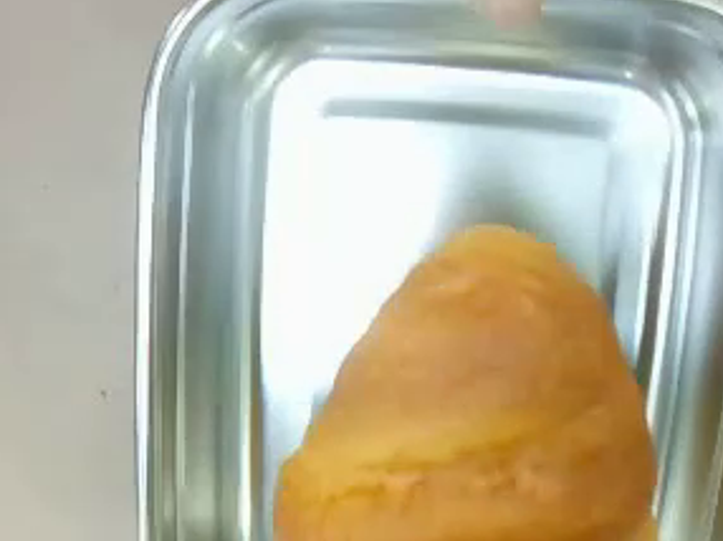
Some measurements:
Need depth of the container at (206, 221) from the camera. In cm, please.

19.3 cm

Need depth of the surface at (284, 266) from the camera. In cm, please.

22.4 cm

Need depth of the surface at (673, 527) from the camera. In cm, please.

21.0 cm

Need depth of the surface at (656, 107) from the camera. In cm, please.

21.2 cm

